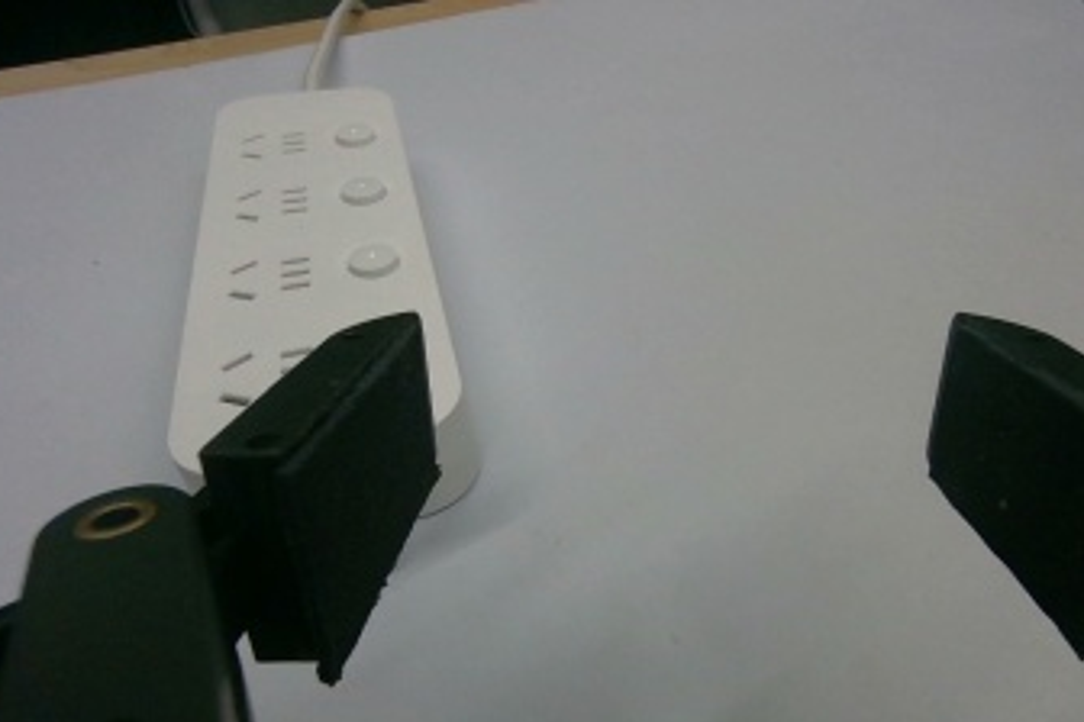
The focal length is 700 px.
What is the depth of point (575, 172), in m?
0.319
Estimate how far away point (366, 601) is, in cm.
8.5
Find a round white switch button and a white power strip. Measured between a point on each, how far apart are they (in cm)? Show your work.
Round white switch button: at (372, 262), depth ≈ 20.6 cm
White power strip: at (311, 256), depth ≈ 21.0 cm
Gap across the image ≈ 2.1 cm
Depth gap = 21.0 - 20.6 = 0.4 cm
Straight-line distance = sqrt(gap across the image^2 + depth gap^2) = sqrt(2.1^2 + 0.4^2) = 2.1 cm
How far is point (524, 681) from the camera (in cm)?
15.6
